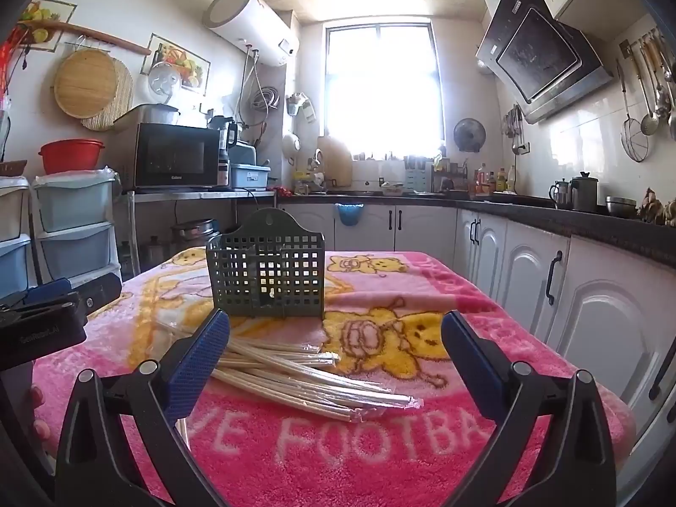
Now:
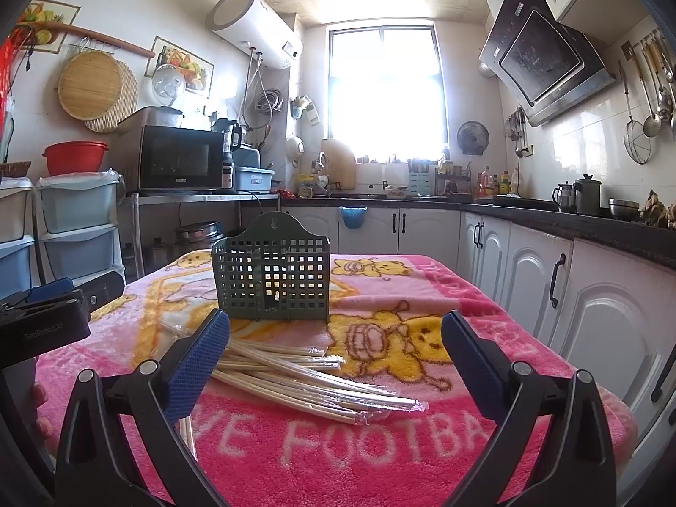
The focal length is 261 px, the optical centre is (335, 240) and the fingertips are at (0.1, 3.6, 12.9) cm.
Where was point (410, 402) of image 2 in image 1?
[405, 399]
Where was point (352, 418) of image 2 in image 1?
[347, 415]
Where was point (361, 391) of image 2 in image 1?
[356, 388]
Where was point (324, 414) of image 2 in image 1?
[319, 411]
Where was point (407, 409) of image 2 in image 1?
[402, 406]
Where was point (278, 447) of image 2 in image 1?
[273, 444]
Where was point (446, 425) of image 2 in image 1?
[441, 422]
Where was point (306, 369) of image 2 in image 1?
[302, 366]
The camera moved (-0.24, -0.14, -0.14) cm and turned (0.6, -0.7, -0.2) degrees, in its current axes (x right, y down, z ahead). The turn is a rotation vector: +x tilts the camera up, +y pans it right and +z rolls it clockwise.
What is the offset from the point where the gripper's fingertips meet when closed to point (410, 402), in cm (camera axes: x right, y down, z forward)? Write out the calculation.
In image 1: (405, 399)
Lens distortion: too large to triangulate
Depth ≈ 19.0 cm
Right of the camera ≈ 6.6 cm
Down from the camera ≈ 14.2 cm
Offset = (right, down, depth) - fingertips = (6.6, 14.2, 19.0) - (0.1, 3.6, 12.9) = (6.5, 10.6, 6.1) cm
Between the fingers? no
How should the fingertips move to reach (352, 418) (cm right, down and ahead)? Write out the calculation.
In image 1: (347, 415)
Lens distortion: too large to triangulate
Depth ≈ 18.3 cm
Right of the camera ≈ 1.4 cm
Down from the camera ≈ 15.1 cm
Offset = (right, down, depth) - fingertips = (1.4, 15.1, 18.3) - (0.1, 3.6, 12.9) = (1.3, 11.5, 5.4) cm
Between the fingers? no
